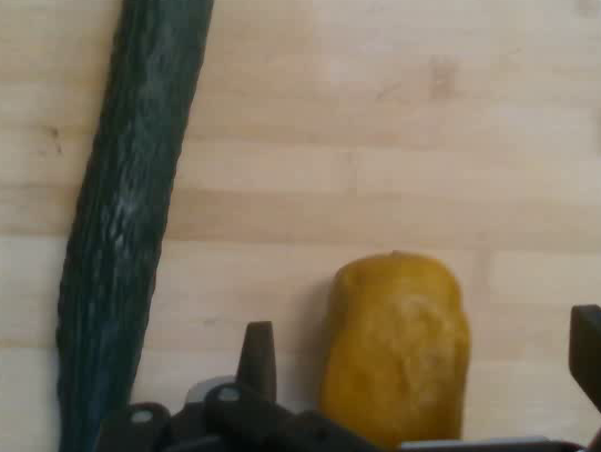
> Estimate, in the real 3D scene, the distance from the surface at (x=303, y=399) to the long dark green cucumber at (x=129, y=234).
Straight line: 9.0 centimetres.
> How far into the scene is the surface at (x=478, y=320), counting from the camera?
About 27.0 centimetres.
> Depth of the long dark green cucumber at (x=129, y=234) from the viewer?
Around 23.9 centimetres.
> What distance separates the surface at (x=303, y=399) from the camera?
It's 25.6 centimetres away.
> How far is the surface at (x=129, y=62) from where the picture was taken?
Estimated at 25.3 centimetres.
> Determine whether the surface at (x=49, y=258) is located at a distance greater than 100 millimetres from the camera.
Yes
